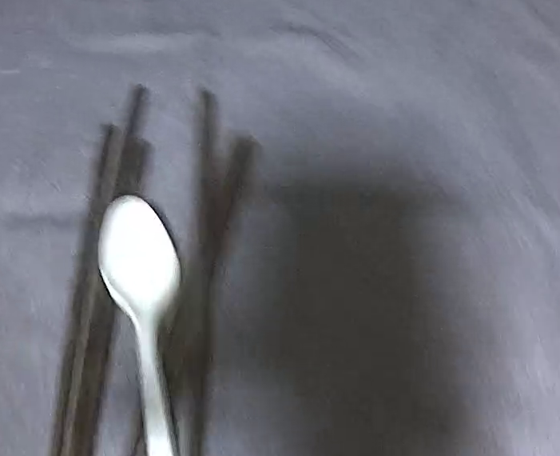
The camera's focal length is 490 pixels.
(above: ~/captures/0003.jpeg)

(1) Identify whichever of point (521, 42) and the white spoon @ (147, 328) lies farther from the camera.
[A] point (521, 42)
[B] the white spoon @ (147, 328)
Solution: A
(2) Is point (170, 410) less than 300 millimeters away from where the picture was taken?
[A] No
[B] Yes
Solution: B
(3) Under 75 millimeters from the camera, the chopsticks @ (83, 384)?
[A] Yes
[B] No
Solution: B
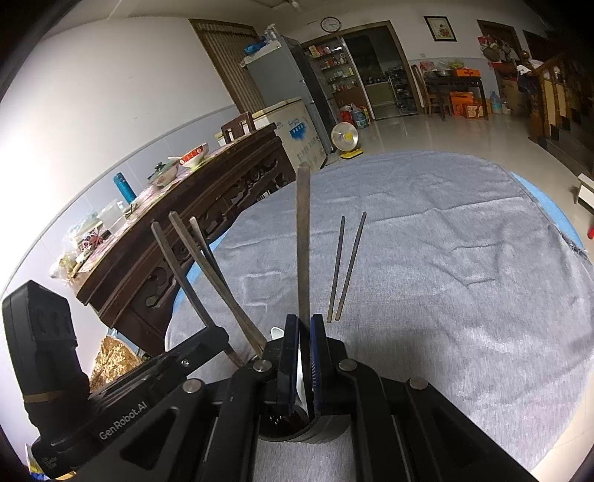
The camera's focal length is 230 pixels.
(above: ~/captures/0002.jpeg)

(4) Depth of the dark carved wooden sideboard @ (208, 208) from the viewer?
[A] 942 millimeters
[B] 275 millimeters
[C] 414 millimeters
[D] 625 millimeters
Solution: D
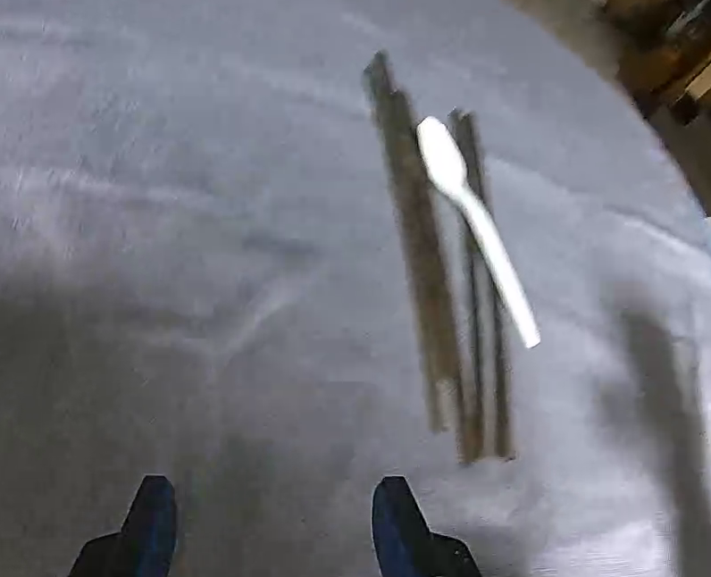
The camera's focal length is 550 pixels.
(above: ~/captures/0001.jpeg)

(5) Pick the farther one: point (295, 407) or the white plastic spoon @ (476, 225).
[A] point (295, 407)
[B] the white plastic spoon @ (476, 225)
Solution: B
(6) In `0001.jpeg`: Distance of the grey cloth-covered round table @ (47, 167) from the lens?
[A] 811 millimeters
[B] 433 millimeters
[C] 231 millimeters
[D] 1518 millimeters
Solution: C
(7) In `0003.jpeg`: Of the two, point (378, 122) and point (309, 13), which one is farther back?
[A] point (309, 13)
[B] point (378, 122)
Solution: A
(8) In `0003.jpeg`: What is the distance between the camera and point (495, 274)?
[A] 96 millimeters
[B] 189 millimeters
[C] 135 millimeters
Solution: B
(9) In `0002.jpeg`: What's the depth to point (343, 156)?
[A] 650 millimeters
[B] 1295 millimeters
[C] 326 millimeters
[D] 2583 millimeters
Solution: D
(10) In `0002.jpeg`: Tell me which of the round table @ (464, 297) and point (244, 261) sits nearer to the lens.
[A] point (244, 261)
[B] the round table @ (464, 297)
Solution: B
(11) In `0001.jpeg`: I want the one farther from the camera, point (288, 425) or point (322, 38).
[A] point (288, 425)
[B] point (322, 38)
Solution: B
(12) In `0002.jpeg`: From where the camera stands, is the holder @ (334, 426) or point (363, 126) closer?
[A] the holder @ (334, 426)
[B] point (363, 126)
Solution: A
